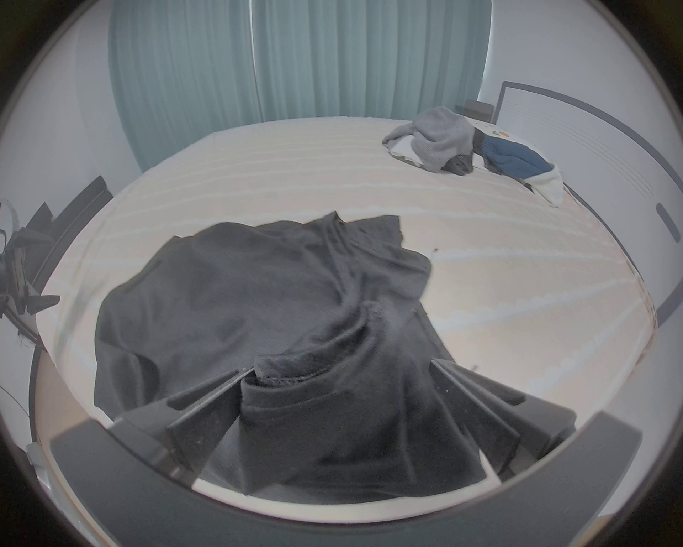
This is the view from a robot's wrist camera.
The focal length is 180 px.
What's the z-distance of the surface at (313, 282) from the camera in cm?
13.9
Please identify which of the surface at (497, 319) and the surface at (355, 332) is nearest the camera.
surface at (355, 332)
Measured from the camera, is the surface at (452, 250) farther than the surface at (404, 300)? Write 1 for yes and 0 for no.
1
